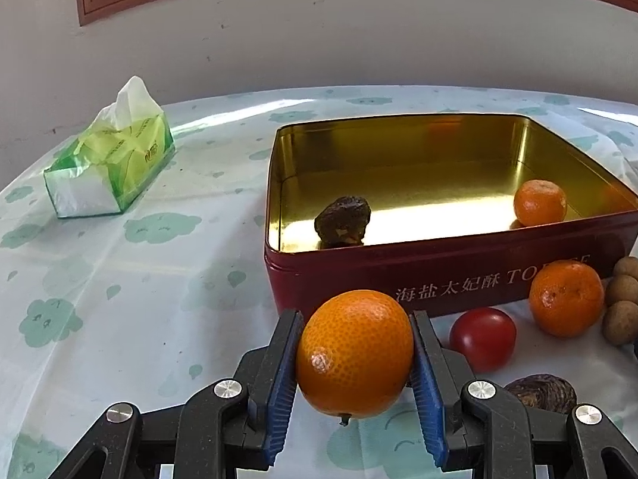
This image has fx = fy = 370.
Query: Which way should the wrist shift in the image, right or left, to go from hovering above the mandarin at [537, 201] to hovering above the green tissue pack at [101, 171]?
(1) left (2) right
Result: (1)
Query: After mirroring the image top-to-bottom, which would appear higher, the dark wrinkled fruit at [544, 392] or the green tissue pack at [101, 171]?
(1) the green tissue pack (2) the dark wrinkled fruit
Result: (2)
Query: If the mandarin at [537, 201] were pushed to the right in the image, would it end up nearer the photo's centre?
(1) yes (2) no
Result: (2)
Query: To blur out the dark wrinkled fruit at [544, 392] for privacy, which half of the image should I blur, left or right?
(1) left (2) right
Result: (2)
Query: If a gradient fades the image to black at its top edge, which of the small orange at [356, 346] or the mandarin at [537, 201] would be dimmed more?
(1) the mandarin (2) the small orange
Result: (1)
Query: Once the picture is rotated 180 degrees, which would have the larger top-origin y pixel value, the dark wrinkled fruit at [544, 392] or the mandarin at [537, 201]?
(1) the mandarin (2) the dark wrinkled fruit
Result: (1)
